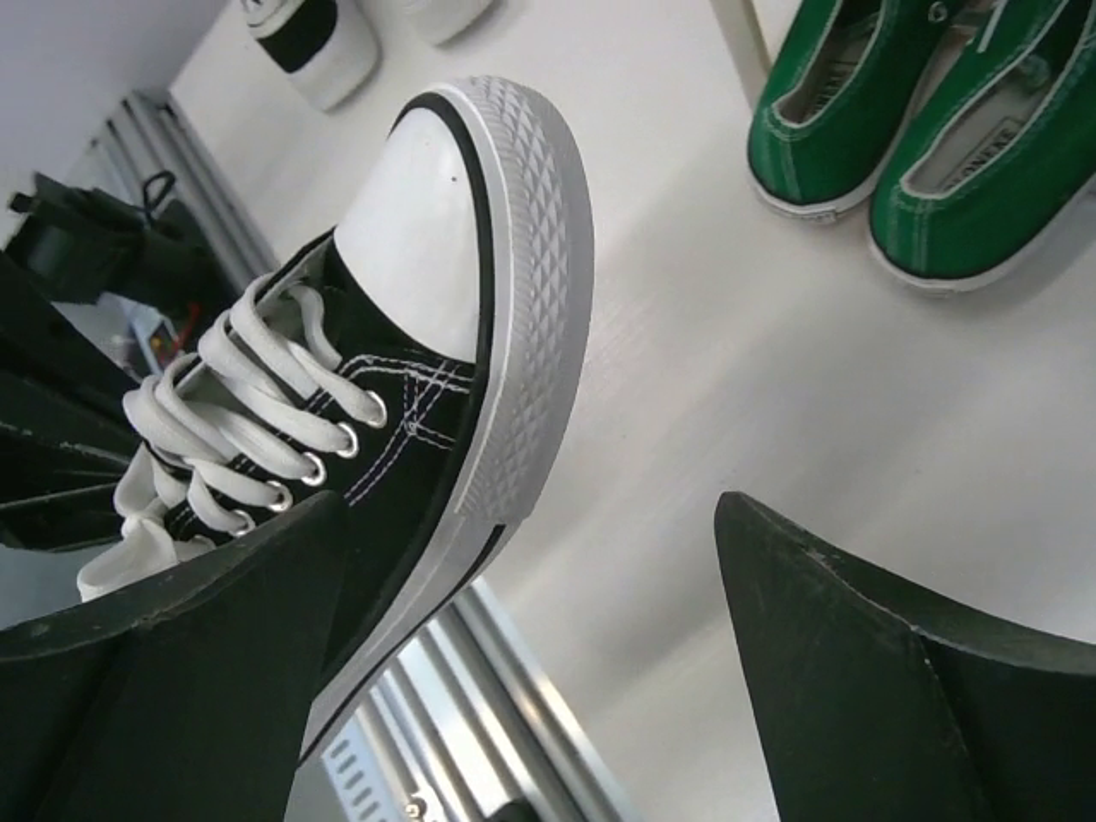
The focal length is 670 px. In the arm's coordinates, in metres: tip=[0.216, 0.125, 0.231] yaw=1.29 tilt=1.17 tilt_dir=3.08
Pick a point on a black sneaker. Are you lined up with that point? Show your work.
Black sneaker: pixel (394, 372)
Spot straight below the gripper: (735, 549)
Gap right in the image ≈ -0.031 m
Gap up in the image ≈ 0.033 m
Image right, in the arm's axes = (cos(yaw), sin(yaw)) = (cos(1.29), sin(1.29)) = (0.277, 0.961)
Image up, in the arm's axes = (-sin(yaw), cos(yaw)) = (-0.961, 0.277)
Move = gap right × image right + gap up × image up = -0.031 × (0.277, 0.961) + 0.033 × (-0.961, 0.277) = (-0.040, -0.021) m
Goal = tip + move = (0.216, 0.125) + (-0.040, -0.021) = (0.176, 0.104) m
Distance to move = √((-0.040)² + (-0.021)²) = 0.045 m
Lined up (within 0.02 m)? 0.045 ≥ 0.02, so no
